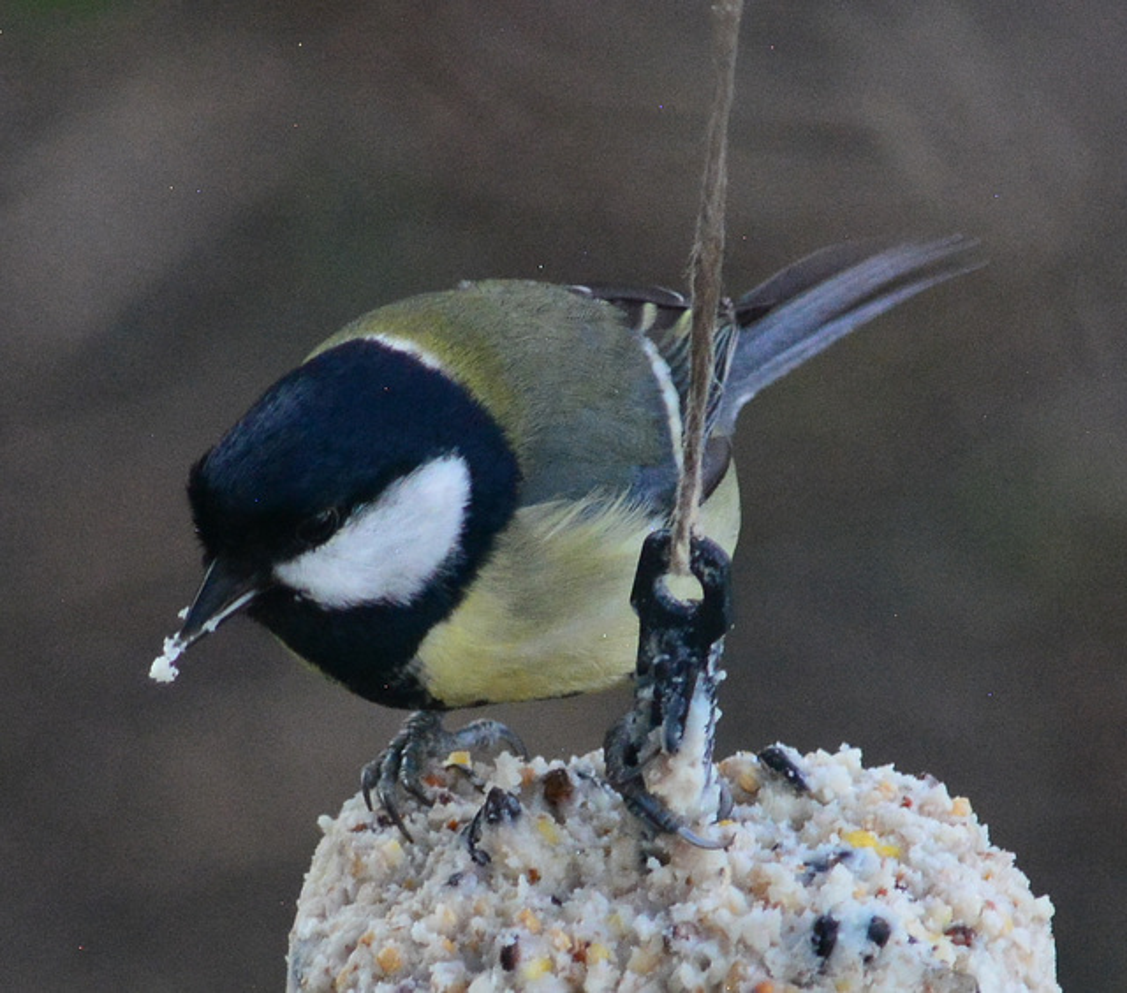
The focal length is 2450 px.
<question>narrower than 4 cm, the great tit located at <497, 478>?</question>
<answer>no</answer>
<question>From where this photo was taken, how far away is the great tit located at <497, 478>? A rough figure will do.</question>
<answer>about 31 cm</answer>
